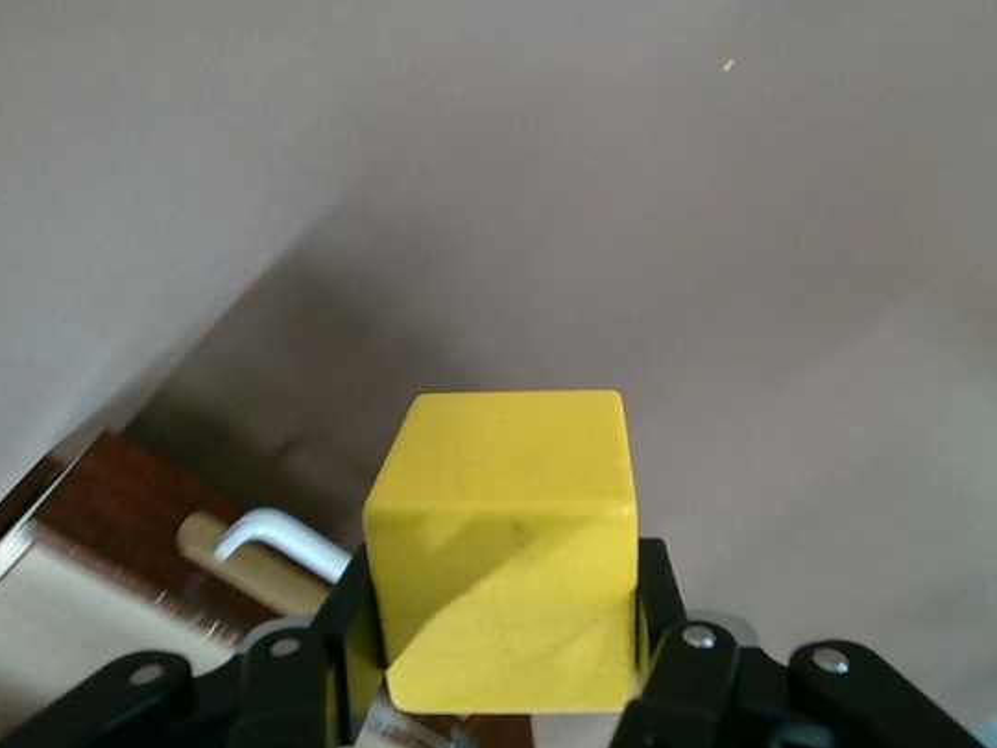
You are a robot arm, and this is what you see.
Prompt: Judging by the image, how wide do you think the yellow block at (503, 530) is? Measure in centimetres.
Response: The yellow block at (503, 530): about 5.0 cm.

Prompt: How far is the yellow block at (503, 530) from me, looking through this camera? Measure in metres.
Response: Its depth is about 0.130 m.

